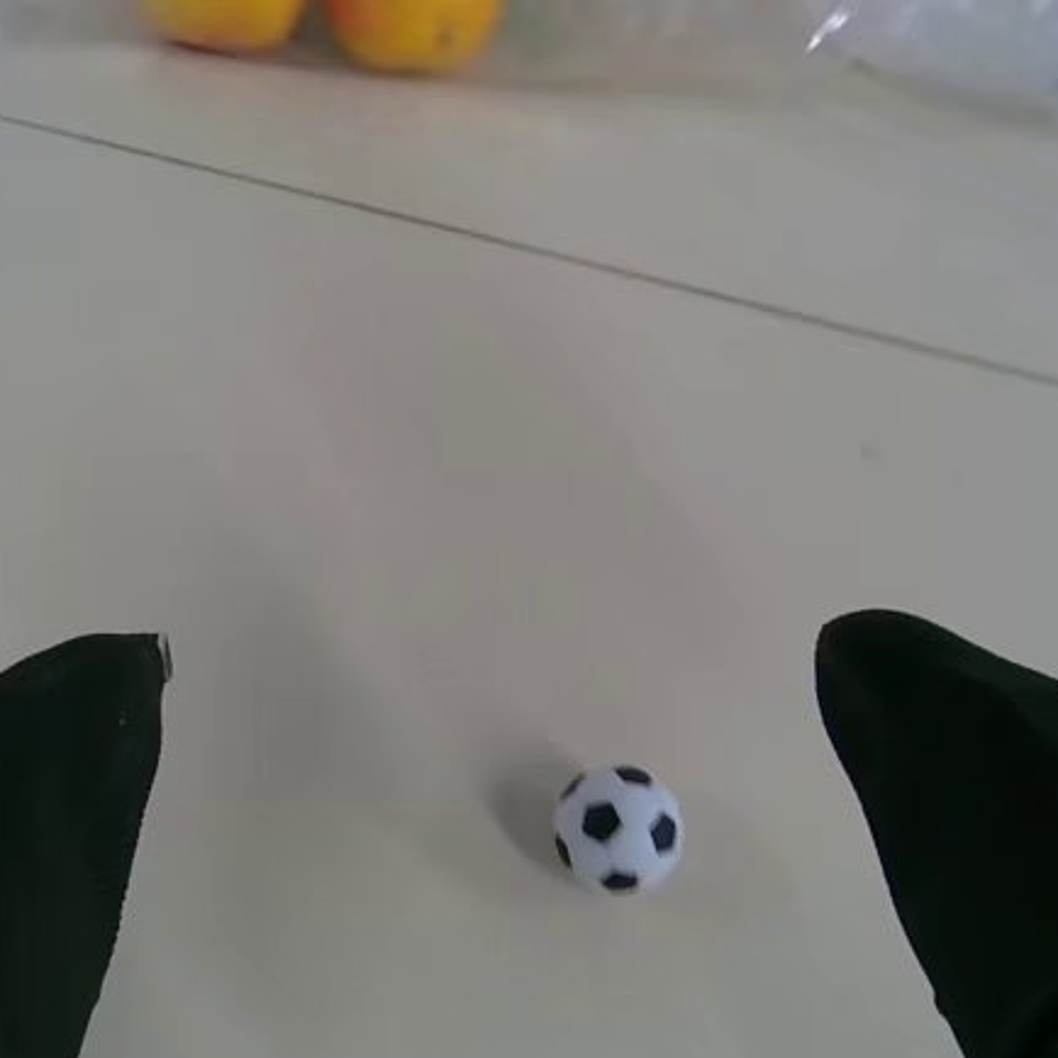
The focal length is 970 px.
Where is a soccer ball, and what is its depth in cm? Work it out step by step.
Pixel: (620, 830)
Endpoints: (554, 828), (683, 828)
Size in the image = 683 − 554 = 129 px
Physical size ≈ 2.2 cm
Distance from the camera = focal length × physical size ÷ size in the image = 970 × 2.2 ÷ 129 = 16.5 cm
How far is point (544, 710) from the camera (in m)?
0.192
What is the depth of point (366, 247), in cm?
29.5
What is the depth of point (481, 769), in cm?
18.1
